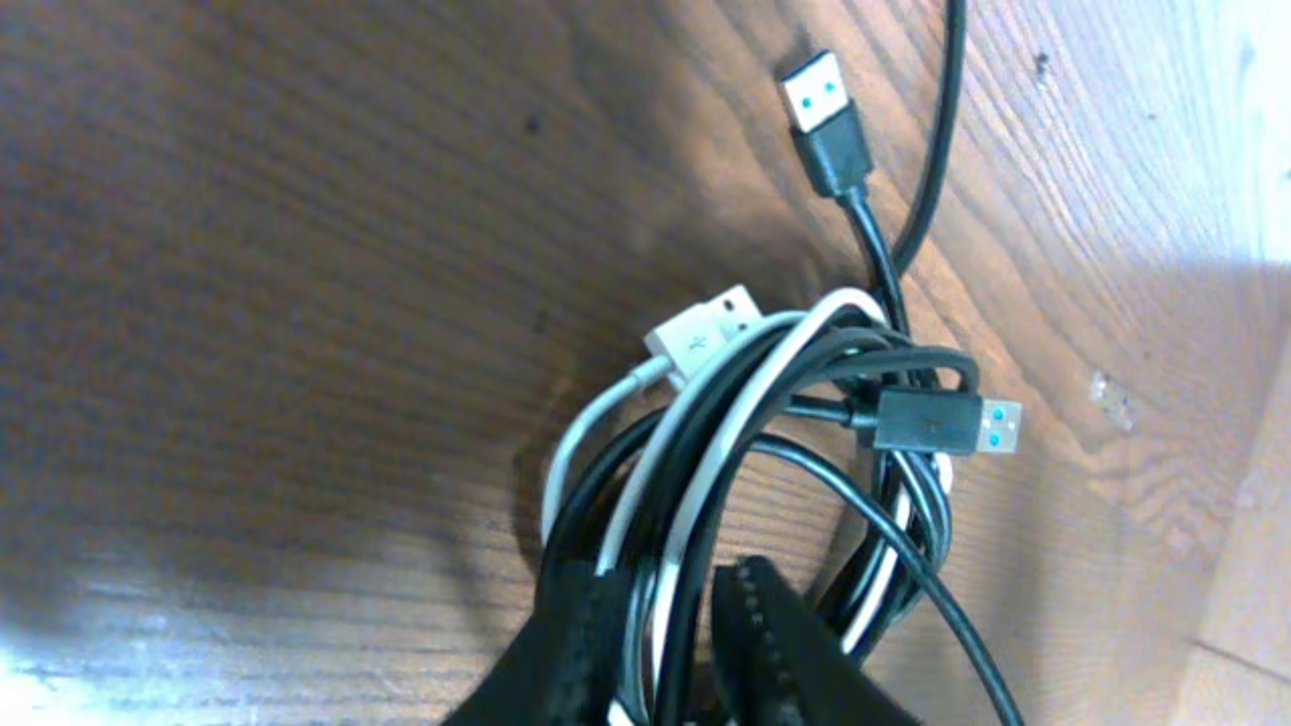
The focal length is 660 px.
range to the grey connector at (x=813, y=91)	5.5 in
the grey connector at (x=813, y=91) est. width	0.5 in
